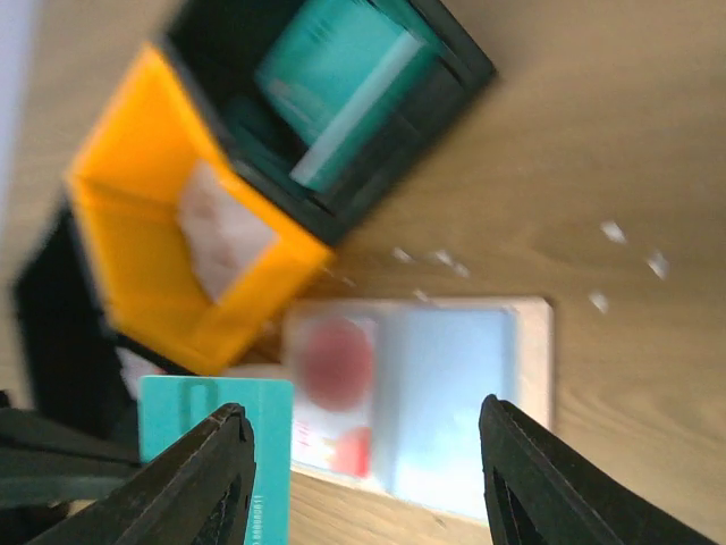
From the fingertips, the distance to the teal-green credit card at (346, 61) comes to twenty-five centimetres.
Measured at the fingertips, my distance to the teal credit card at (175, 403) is nine centimetres.
